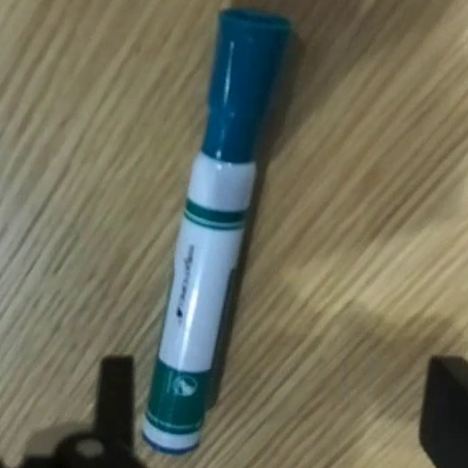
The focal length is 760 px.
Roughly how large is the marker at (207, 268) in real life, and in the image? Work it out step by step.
True span ≈ 13.1 cm
Endpoints: (173, 453), (256, 11)
Span in pixels = √((256 - 173)² + (453 - 11)²) = 450 px
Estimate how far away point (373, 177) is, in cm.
20.9
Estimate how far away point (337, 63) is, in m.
0.194
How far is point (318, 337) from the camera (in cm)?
23.7
